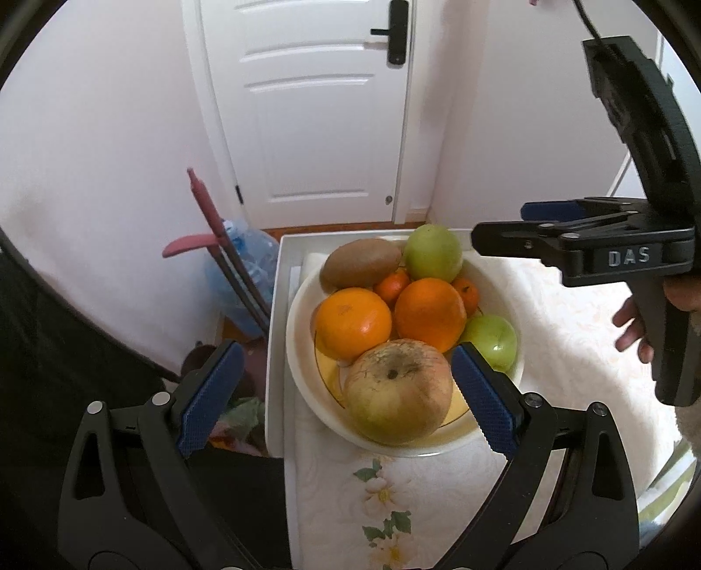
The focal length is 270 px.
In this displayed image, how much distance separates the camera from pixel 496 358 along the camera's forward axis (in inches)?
6.69

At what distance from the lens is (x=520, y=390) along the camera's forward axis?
0.628ft

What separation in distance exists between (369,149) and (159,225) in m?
0.856

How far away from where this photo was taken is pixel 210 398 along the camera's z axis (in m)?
0.075

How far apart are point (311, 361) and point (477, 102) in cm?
93.1

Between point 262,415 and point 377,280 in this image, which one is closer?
point 377,280

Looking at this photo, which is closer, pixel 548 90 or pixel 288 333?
pixel 288 333

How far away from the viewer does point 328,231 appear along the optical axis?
54.07 inches

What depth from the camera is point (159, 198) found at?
24.56 inches

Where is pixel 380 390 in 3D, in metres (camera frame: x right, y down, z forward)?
(0.018, 0.068, 0.138)

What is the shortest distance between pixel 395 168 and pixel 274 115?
576mm

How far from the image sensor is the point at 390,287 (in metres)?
0.226

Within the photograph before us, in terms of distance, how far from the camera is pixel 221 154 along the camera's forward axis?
0.986 metres

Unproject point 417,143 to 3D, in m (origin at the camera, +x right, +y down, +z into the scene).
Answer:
(0.293, -0.536, 1.046)

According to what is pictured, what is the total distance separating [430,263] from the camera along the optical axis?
21.1 cm

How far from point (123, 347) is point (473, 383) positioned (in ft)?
1.328

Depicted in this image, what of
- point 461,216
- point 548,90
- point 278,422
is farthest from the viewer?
point 461,216
